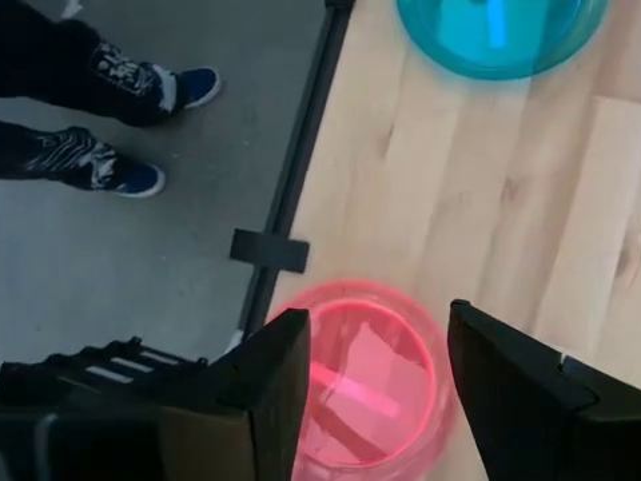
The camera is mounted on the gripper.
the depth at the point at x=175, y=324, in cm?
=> 126 cm
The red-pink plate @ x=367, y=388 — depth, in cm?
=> 32 cm
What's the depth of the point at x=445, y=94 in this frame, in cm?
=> 34 cm
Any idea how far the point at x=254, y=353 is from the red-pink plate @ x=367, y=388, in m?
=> 0.27 m
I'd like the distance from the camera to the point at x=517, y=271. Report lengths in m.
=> 0.32 m
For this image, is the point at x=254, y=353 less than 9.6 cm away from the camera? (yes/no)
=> Yes
